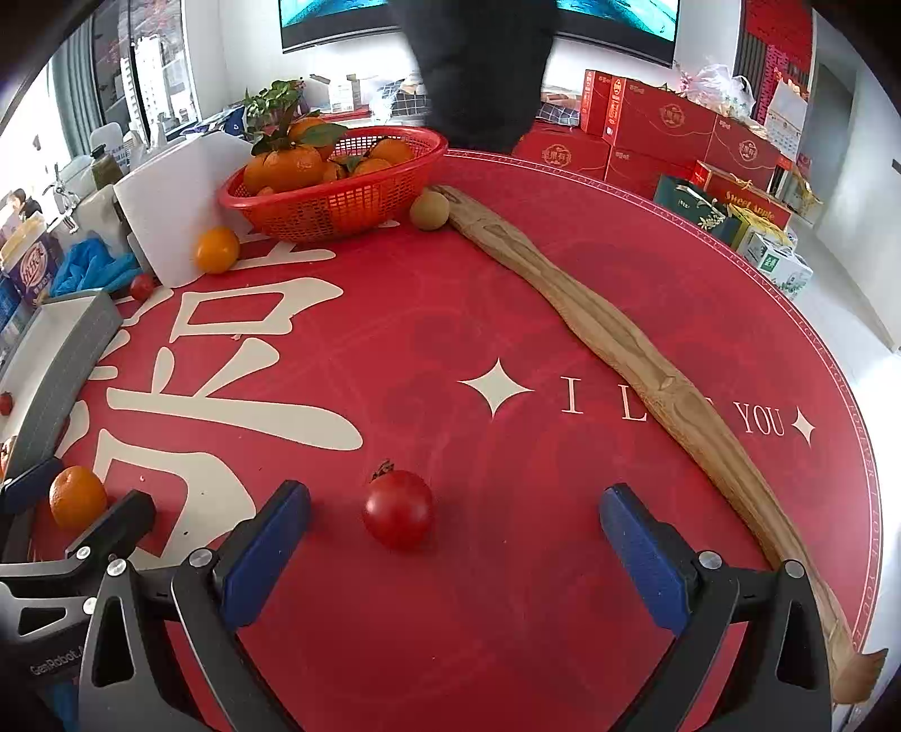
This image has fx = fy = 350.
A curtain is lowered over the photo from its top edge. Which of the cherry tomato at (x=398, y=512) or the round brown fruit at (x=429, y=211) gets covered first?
the round brown fruit

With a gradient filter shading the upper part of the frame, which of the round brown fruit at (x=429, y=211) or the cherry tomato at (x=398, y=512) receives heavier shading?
the round brown fruit

